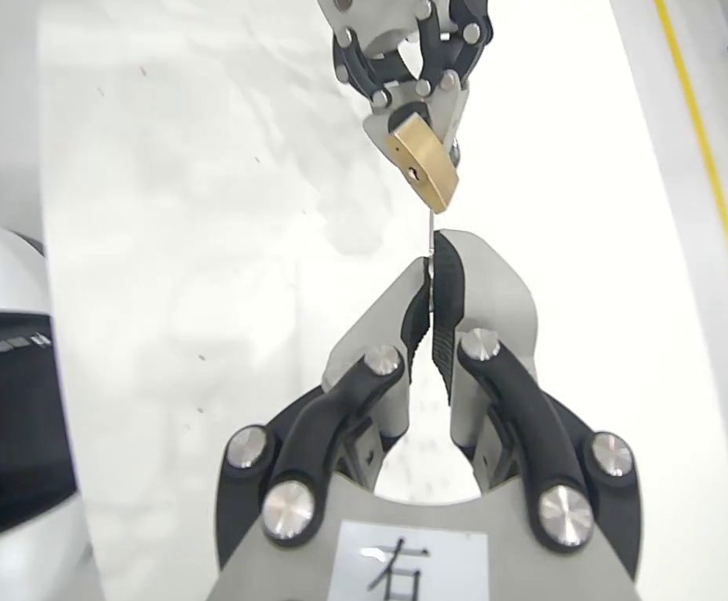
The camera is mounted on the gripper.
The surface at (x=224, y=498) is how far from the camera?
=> The surface at (x=224, y=498) sits about 7.7 centimeters away.
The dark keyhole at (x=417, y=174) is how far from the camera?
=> The dark keyhole at (x=417, y=174) sits about 18.2 centimeters away.
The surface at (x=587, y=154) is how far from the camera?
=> The surface at (x=587, y=154) sits about 37.1 centimeters away.
